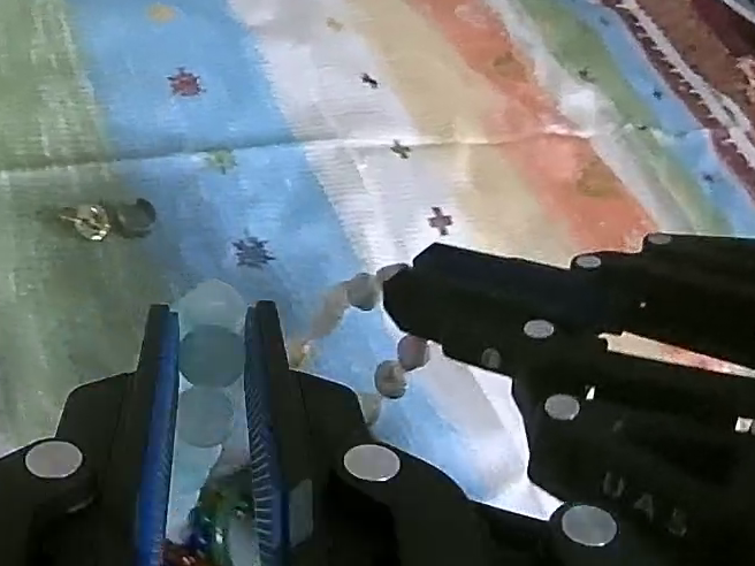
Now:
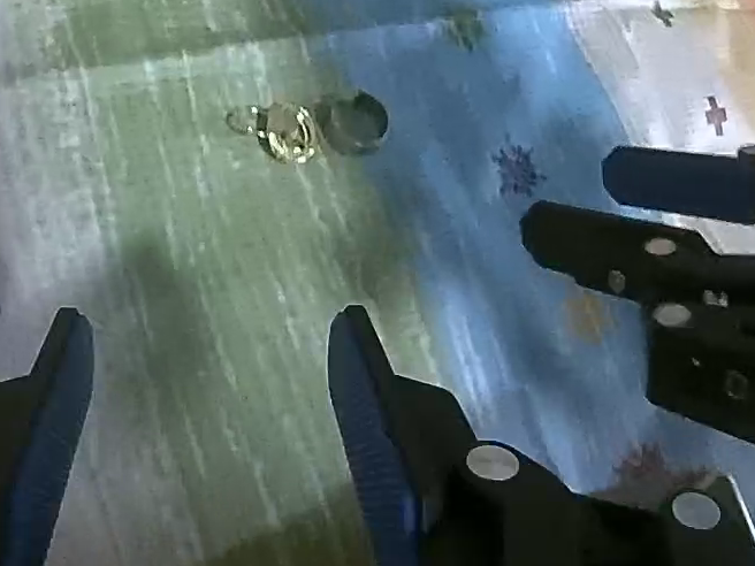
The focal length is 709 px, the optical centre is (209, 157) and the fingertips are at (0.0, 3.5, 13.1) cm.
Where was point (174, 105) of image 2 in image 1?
[18, 200]
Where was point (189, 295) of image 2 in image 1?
[20, 313]
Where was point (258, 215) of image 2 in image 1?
[67, 271]
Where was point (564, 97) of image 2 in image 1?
[296, 206]
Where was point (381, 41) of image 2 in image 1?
[159, 167]
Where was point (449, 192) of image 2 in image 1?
[199, 264]
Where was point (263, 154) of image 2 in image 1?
[72, 233]
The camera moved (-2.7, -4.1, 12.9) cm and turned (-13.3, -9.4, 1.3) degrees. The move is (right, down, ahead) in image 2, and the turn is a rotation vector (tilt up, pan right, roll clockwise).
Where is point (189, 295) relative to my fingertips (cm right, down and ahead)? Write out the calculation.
Same point in image 1: (20, 313)
Lens distortion: small
Without the rotation = (20, 313) rotated by (13.3, 9.4, -1.3) degrees = (145, 146)
Parallax in y = 146 - 295 = -149 px
Pixels from centre = 146 - 157 = -11 px
Depth = (focal length * move down - pixels from centre * move ahead) / parallax = (709 * (-4.1) - (-11) * 12.9) / (-149) = (-2906.9 - (-141.9)) / (-149) = -2765 / (-149) = 18.6 cm
Right of the camera = (x - centre x) * depth / focal length = (189 - 209) * 18.6 / 709 = -0.5 cm
Down from the camera = (y - centre y) * depth / focal length = (295 - 157) * 18.6 / 709 = 3.6 cm
From the fingertips = (right, down, depth) - fingertips = (-0.5, 3.6, 18.6) - (0.0, 3.5, 13.1) = (-0.5, 0.1, 5.5) cm
Between the fingers? no
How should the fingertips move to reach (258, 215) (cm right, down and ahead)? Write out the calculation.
Same point in image 1: (67, 271)
Lens distortion: small
Without the rotation = (67, 271) rotated by (13.3, 9.4, -1.3) degrees = (187, 106)
Parallax in y = 106 - 215 = -109 px
Pixels from centre = 106 - 157 = -51 px
Depth = (focal length * move down - pixels from centre * move ahead) / parallax = (709 * (-4.1) - (-51) * 12.9) / (-109) = (-2906.9 - (-657.9)) / (-109) = -2249 / (-109) = 20.6 cm
Right of the camera = (x - centre x) * depth / focal length = (258 - 209) * 20.6 / 709 = 1.4 cm
Down from the camera = (y - centre y) * depth / focal length = (215 - 157) * 20.6 / 709 = 1.7 cm
From the fingertips = (right, down, depth) - fingertips = (1.4, 1.7, 20.6) - (0.0, 3.5, 13.1) = (1.4, -1.8, 7.5) cm
Between the fingers? no
